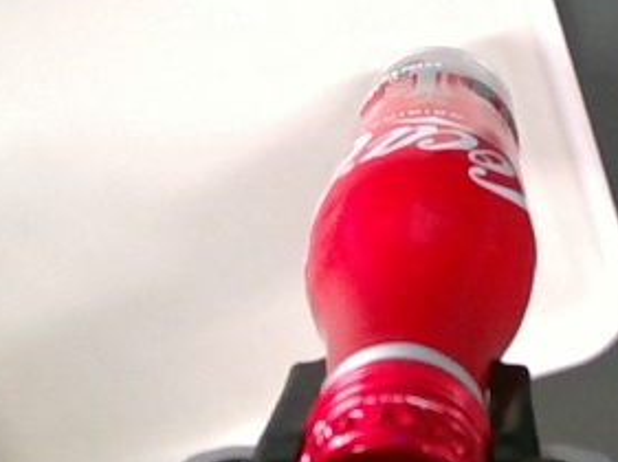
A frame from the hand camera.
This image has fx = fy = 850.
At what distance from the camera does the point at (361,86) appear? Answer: 31.8 centimetres.
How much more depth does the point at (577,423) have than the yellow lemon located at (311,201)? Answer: I can't tell, because I don't see any yellow lemon.
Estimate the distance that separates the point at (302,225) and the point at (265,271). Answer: About 2.5 centimetres, straight-line.
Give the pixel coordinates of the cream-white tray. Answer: (71,31)
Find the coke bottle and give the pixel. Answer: (418,232)
